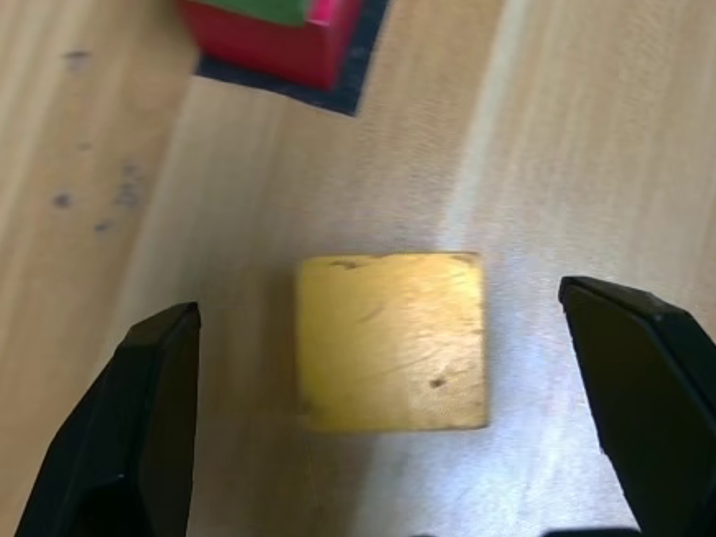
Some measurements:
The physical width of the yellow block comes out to 0.04 m.
